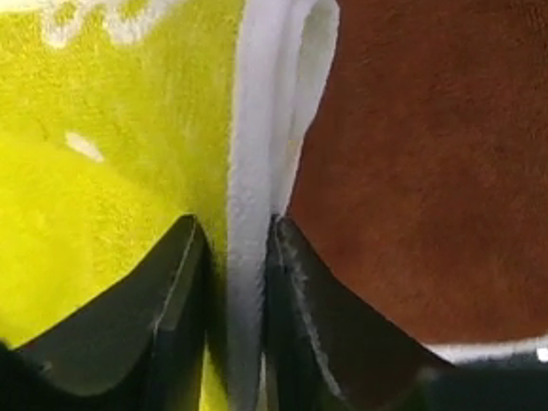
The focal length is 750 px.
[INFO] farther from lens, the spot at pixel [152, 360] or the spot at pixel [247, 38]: spot at pixel [247, 38]
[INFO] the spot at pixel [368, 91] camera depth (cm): 19.8
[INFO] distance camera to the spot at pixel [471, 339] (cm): 22.4
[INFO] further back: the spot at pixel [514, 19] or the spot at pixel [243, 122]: spot at pixel [514, 19]
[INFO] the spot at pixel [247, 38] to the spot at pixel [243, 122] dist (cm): 1.5
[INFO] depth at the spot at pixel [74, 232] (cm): 19.3
